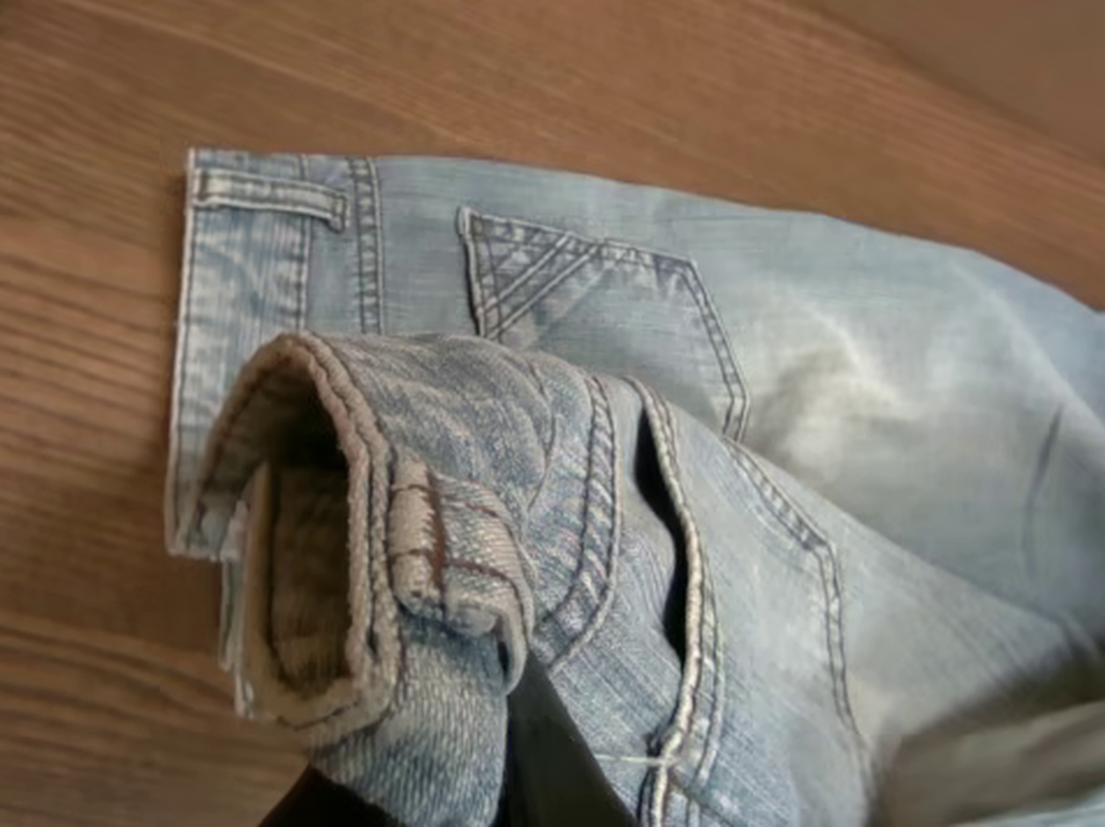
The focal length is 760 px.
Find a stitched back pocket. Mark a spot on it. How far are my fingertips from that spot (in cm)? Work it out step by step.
Where the fingertips would meet: pixel (451, 678), depth: about 9.5 cm
Stitched back pocket: pixel (598, 302), depth: about 29.9 cm
Forward = object depth - fingertip depth = 29.9 - 9.5 = 20.4 cm
Right of the fingertips: about 5.6 cm
Down from the fingertips: about -7.7 cm
Straight-line distance = sqrt(forward^2 + right^2 + down^2) = sqrt(20.4^2 + 5.6^2 + (-7.7)^2) = 22.5 cm
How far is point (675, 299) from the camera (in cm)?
31.0
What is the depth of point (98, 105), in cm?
26.4
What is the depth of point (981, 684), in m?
0.30
